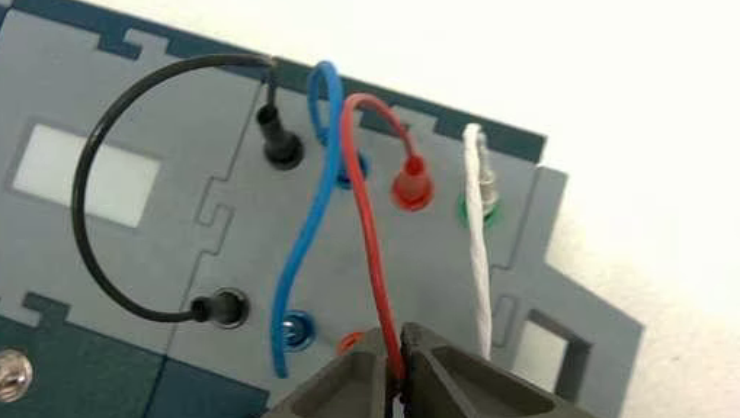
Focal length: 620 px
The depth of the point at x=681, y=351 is 28 cm.
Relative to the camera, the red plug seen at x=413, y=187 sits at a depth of 20 cm.
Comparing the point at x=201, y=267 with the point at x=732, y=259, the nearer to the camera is the point at x=201, y=267.
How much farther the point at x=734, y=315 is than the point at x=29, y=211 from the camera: 7 cm.
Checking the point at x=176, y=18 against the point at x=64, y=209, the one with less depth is the point at x=64, y=209.
